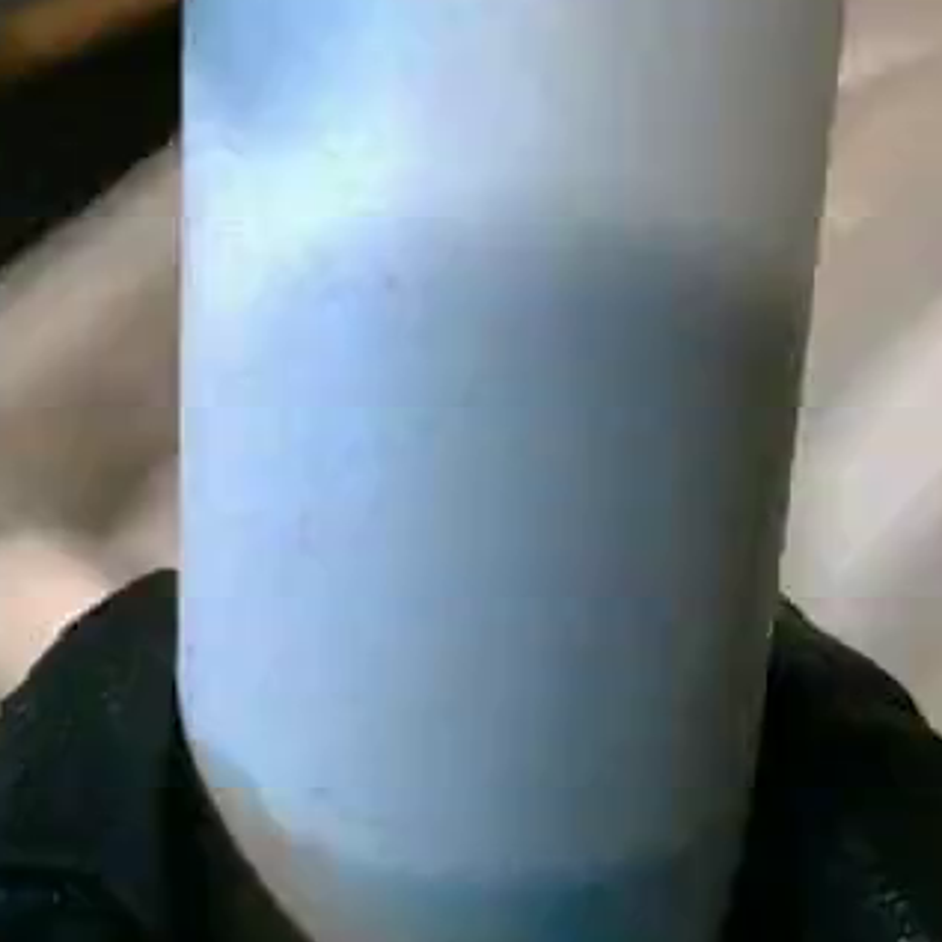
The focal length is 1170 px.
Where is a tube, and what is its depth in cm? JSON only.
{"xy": [512, 34], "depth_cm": 6.0}
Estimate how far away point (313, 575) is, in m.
0.068
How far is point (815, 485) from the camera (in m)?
0.259
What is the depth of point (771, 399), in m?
0.069
